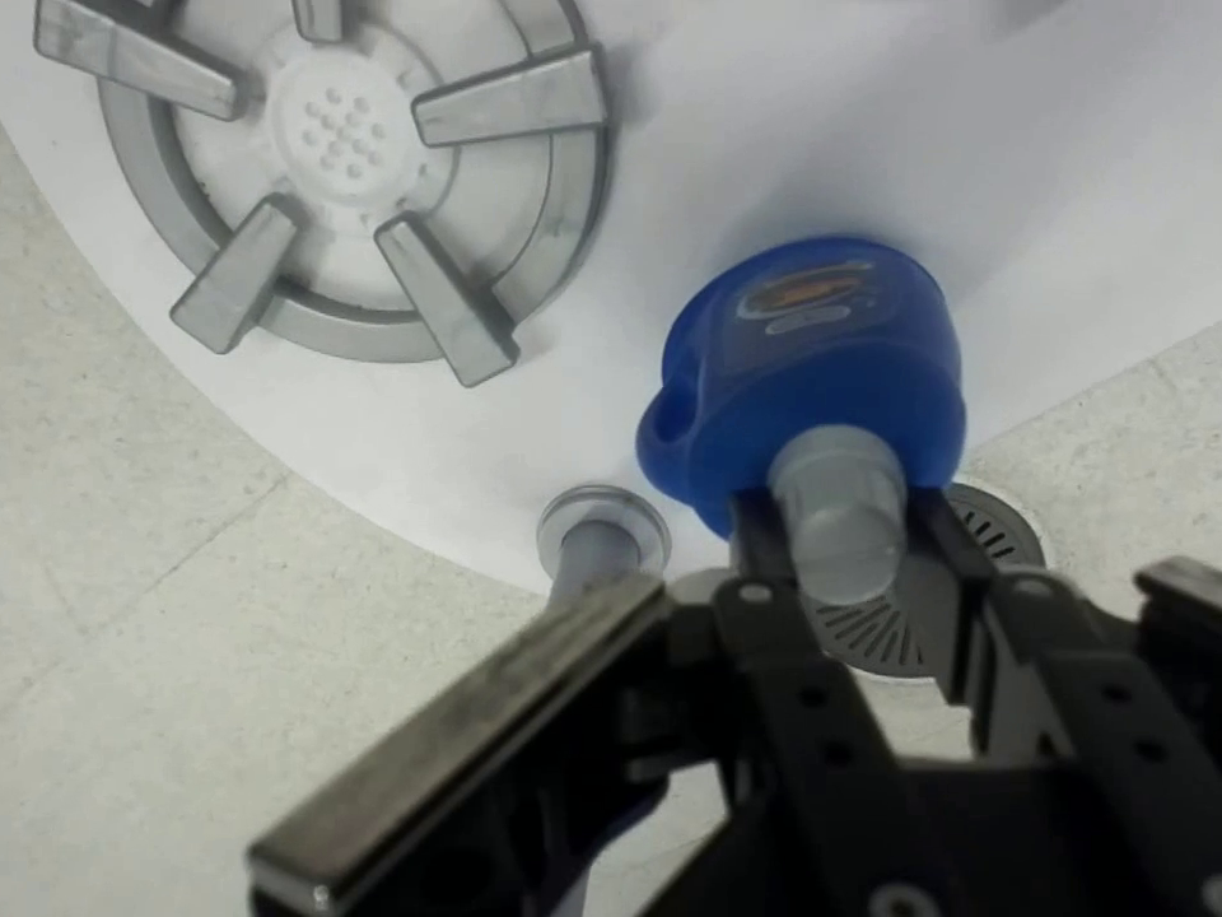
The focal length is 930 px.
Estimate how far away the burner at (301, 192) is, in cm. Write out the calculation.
Real size ≈ 12.7 cm
Edge pixels: (134, 192), (601, 192)
Size in pixels = 601 - 134 = 467 px
Distance = focal length × real size / size in pixels = 930 × 12.7 / 467 = 25.3 cm
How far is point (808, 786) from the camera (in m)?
0.08
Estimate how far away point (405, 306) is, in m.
0.26
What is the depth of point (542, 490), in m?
0.30
